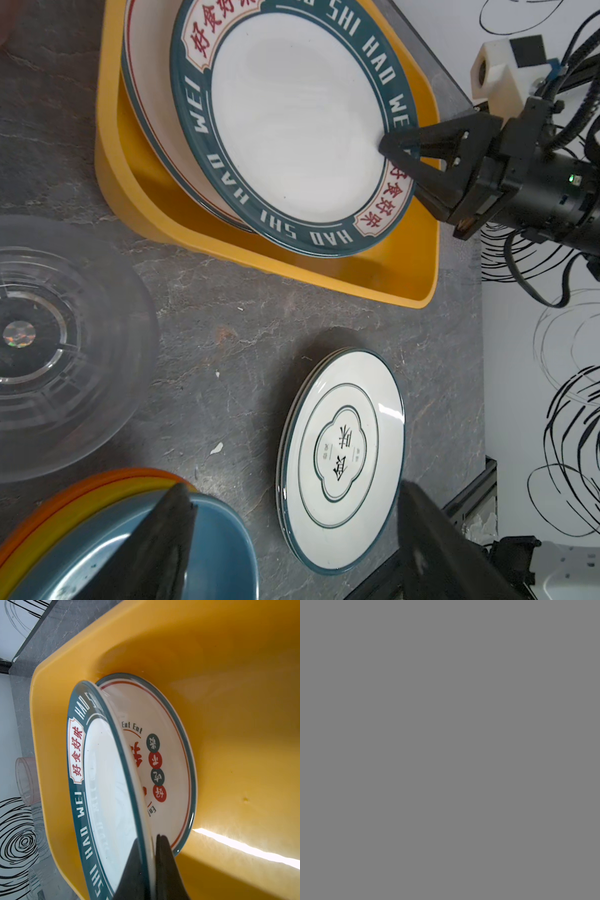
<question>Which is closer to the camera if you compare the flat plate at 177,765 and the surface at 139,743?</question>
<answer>The flat plate at 177,765</answer>
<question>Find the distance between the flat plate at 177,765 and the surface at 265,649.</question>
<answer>104 mm</answer>
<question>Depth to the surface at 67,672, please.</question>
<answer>185 mm</answer>
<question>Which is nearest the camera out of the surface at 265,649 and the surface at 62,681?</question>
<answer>The surface at 265,649</answer>
